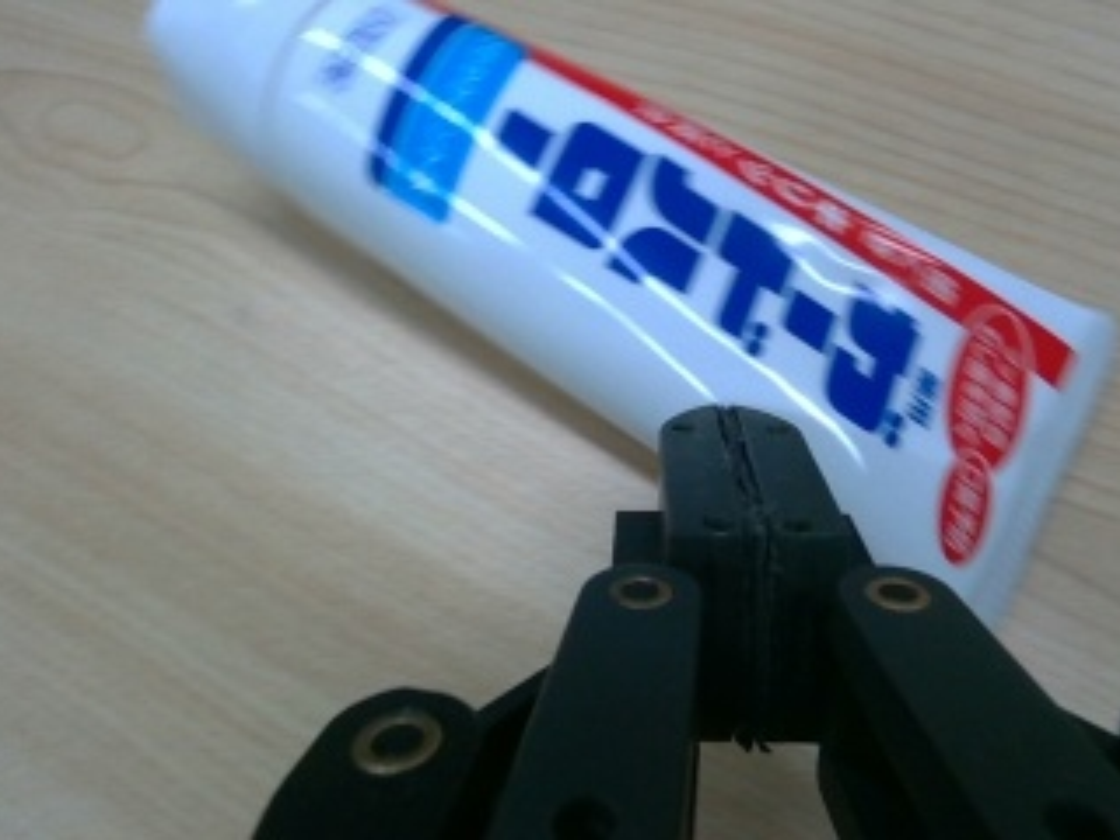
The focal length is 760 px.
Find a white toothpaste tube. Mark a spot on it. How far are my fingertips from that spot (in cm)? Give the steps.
Where the fingertips would meet: pixel (720, 463), depth ≈ 11.2 cm
White toothpaste tube: pixel (652, 260), depth ≈ 11.7 cm
Forward = object depth - fingertip depth = 11.7 - 11.2 = 0.5 cm
Right of the fingertips ≈ -1.0 cm
Down from the fingertips ≈ -3.1 cm
Total distance = √(forward² + right² + down²) = √(0.5² + (-1.0)² + (-3.1)²) = 3.3 cm
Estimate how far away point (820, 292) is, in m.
0.11
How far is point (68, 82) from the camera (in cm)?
16.2
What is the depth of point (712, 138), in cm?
11.4
